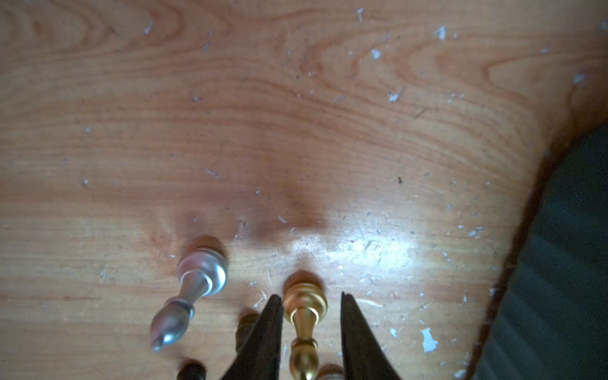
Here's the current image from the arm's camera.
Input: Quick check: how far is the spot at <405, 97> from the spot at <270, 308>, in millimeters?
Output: 99
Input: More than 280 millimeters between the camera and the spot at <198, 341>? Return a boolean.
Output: false
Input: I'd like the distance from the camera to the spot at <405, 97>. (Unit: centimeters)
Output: 9.3
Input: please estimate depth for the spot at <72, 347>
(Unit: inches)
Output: 5.2
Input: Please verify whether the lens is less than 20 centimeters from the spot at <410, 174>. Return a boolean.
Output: true
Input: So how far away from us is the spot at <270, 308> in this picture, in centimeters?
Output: 8.3
